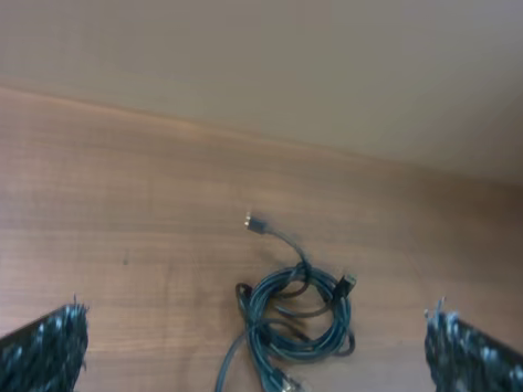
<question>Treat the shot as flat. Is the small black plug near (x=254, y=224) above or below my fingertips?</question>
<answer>above</answer>
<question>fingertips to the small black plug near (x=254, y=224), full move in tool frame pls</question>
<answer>0.009 m to the left; 0.177 m down; 0.359 m forward</answer>
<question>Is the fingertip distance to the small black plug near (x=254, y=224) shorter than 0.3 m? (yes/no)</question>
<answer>no</answer>
